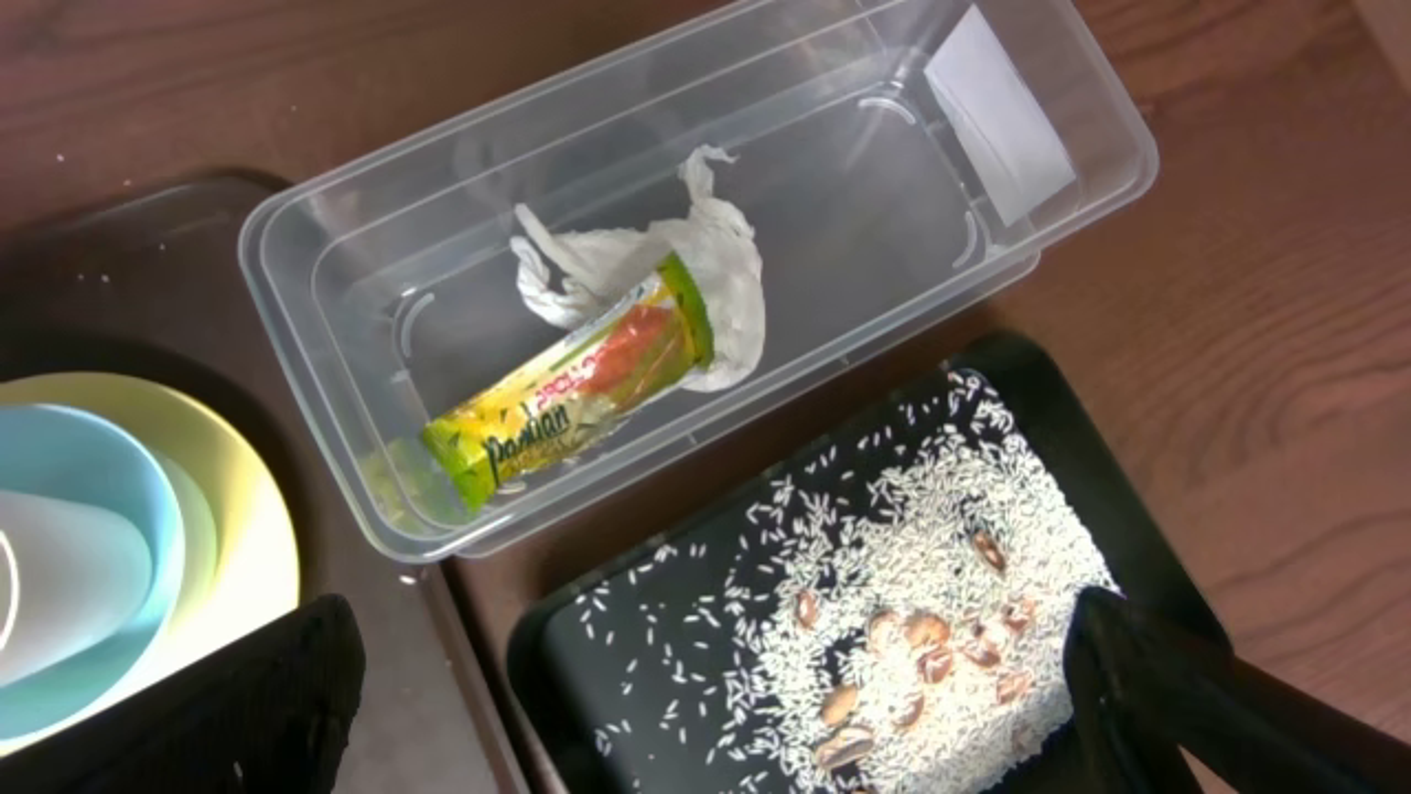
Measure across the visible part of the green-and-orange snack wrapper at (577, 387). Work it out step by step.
Actual size ≈ 4.4 cm
Edges: (550, 348), (609, 433)
Size in the image = √((609 - 550)² + (433 - 348)²) = 103 px
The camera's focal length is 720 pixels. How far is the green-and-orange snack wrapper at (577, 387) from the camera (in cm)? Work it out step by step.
Depth = focal length × actual size / size in the image = 720 × 4.4 / 103 = 30.8 cm
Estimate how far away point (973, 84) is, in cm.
33.8
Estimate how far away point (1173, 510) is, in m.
0.359
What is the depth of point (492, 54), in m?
0.366
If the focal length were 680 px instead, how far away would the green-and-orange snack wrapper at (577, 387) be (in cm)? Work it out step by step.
Depth = focal length × actual size / size in the image = 680 × 4.4 / 103 = 29.0 cm
